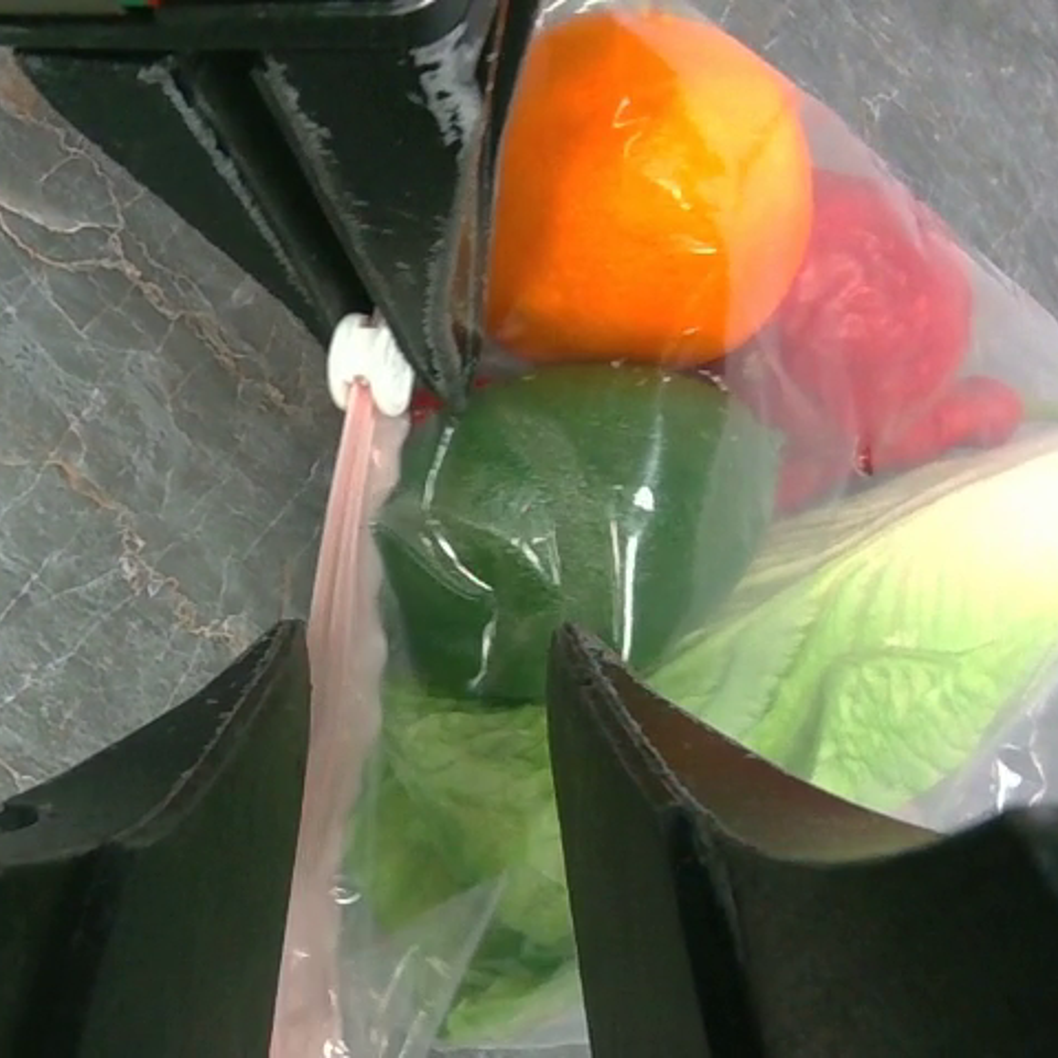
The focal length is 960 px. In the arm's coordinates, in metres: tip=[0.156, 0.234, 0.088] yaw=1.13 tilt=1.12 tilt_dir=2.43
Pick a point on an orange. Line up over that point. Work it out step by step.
Orange: at (653, 175)
Spot straight below the gripper: (373, 644)
Error right in the picture ≈ 0.033 m
Error up in the picture ≈ 0.078 m
Picture right, in the arm's axes = (cos(yaw), sin(yaw)) = (cos(1.13), sin(1.13)) = (0.427, 0.904)
Picture up, in the arm's axes = (-sin(yaw), cos(yaw)) = (-0.904, 0.427)
Move = error right × picture right + error up × picture up = 0.033 × (0.427, 0.904) + 0.078 × (-0.904, 0.427) = (-0.056, 0.063) m
Goal = tip + move = (0.156, 0.234) + (-0.056, 0.063) = (0.100, 0.297) m
Length of the move = √((-0.056)² + 0.063²) = 0.084 m
Lined up before moving (within 0.02 m)? 0.084 ≥ 0.02, so no
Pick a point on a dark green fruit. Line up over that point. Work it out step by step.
Dark green fruit: at (576, 512)
Spot straight below the gripper: (373, 644)
Error right in the picture ≈ 0.025 m
Error up in the picture ≈ 0.020 m
Picture right, in the arm's axes = (cos(yaw), sin(yaw)) = (cos(1.13), sin(1.13)) = (0.427, 0.904)
Picture up, in the arm's axes = (-sin(yaw), cos(yaw)) = (-0.904, 0.427)
Move = error right × picture right + error up × picture up = 0.025 × (0.427, 0.904) + 0.020 × (-0.904, 0.427) = (-0.007, 0.031) m
Goal = tip + move = (0.156, 0.234) + (-0.007, 0.031) = (0.149, 0.265) m
Length of the move = √((-0.007)² + 0.031²) = 0.032 m
Lined up before moving (within 0.02 m)? 0.032 ≥ 0.02, so no
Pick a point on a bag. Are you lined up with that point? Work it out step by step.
Bag: at (926, 541)
Spot straight below the gripper: (373, 644)
Error right in the picture ≈ 0.156 m
Error up in the picture ≈ 0.030 m
Picture right, in the arm's axes = (cos(yaw), sin(yaw)) = (cos(1.13), sin(1.13)) = (0.427, 0.904)
Picture up, in the arm's axes = (-sin(yaw), cos(yaw)) = (-0.904, 0.427)
Move = error right × picture right + error up × picture up = 0.156 × (0.427, 0.904) + 0.030 × (-0.904, 0.427) = (0.039, 0.154) m
Goal = tip + move = (0.156, 0.234) + (0.039, 0.154) = (0.195, 0.388) m
Length of the move = √(0.039² + 0.154²) = 0.159 m
Lined up (within 0.02 m)? 0.159 ≥ 0.02, so no
